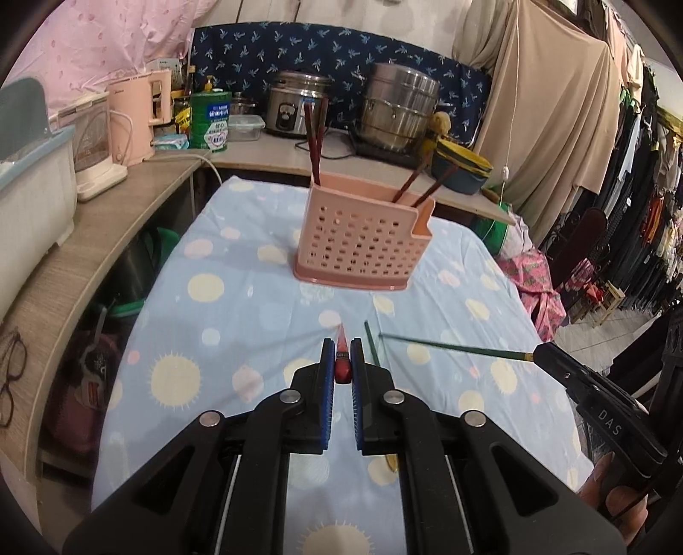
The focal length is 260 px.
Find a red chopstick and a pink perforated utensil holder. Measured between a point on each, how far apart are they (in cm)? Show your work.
Red chopstick: at (342, 363), depth ≈ 11.3 cm
Pink perforated utensil holder: at (363, 245), depth ≈ 34.7 cm
Offset in the image plane ≈ 8.5 cm
Depth offset = 34.7 - 11.3 = 23.4 cm
Distance = sqrt(offset in the image plane^2 + depth offset^2) = sqrt(8.5^2 + 23.4^2) = 24.9 cm
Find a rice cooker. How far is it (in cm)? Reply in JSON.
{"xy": [295, 104], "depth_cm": 76.9}
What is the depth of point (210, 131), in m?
0.588
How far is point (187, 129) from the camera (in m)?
0.698
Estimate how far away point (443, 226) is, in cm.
65.5
